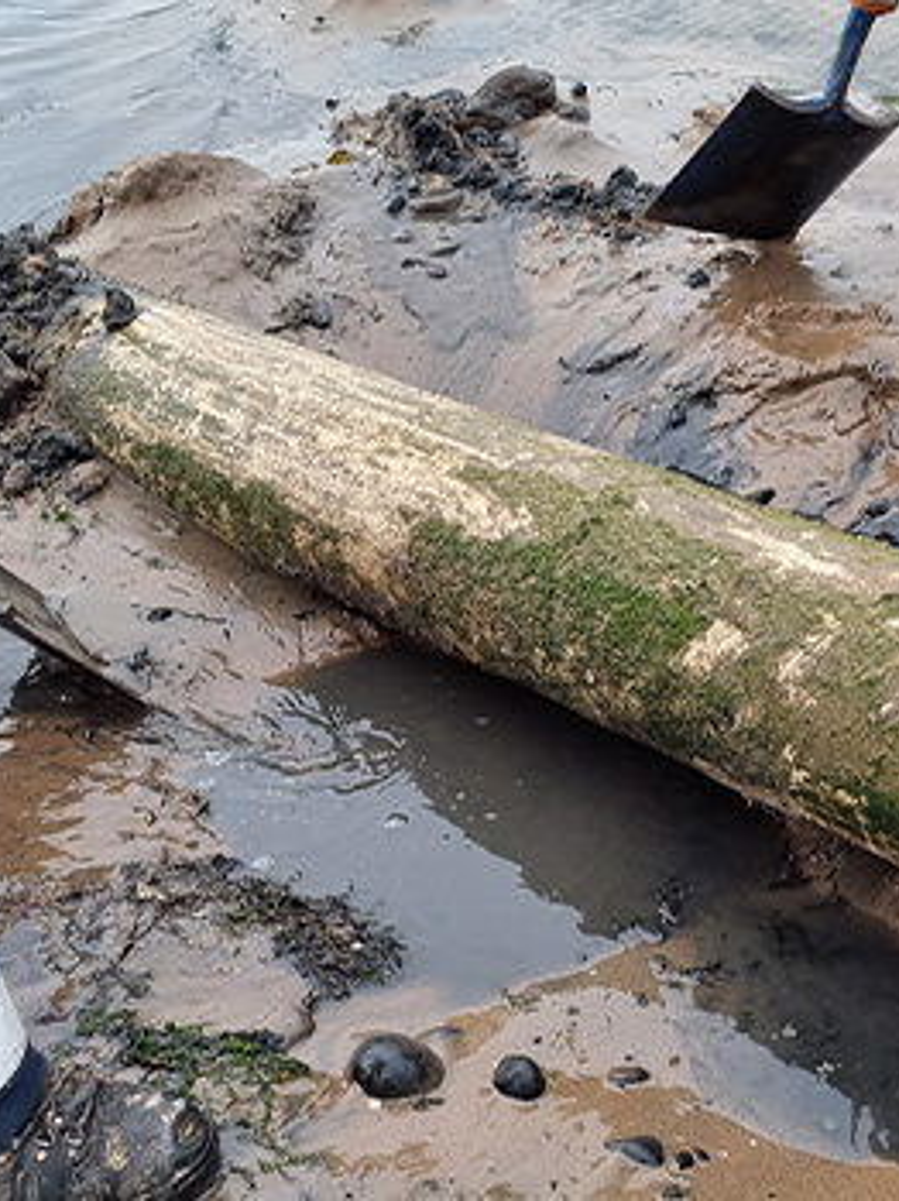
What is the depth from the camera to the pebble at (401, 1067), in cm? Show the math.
Edges: (347, 1067), (443, 1067)
Physical span across the view ≈ 16.1 cm
Apparent span = 443 - 347 = 96 px
Focal length ≈ 1420 px
Depth = focal length × physical span / apparent span = 1420 × 16.1 / 96 = 238.1 cm
